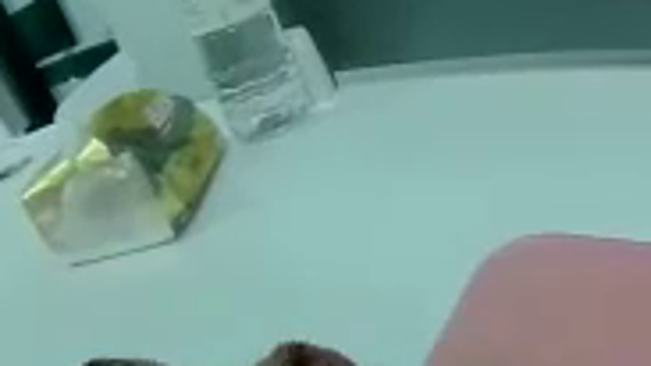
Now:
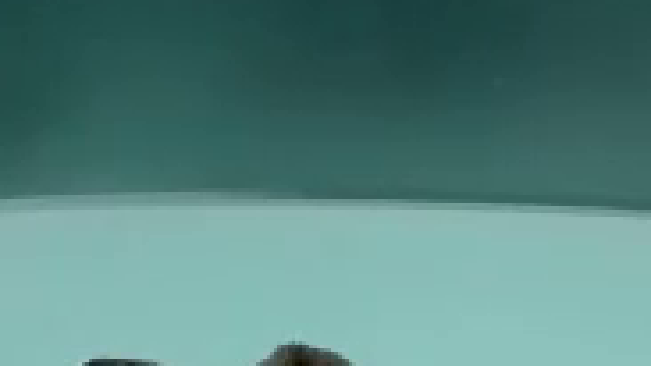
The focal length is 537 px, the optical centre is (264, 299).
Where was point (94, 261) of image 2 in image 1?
[596, 107]
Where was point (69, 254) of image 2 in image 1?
[557, 102]
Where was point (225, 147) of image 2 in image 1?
out of view
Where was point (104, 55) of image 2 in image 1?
out of view
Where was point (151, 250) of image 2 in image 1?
out of view
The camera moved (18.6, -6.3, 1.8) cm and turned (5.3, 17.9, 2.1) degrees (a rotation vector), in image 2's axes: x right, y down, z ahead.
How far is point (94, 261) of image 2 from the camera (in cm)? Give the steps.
Same point in image 1: (596, 107)
Lens distortion: too large to triangulate
Estimated depth ≈ 29.6 cm
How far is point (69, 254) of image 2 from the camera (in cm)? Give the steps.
Same point in image 1: (557, 102)
Lens distortion: too large to triangulate
Estimated depth ≈ 30.9 cm
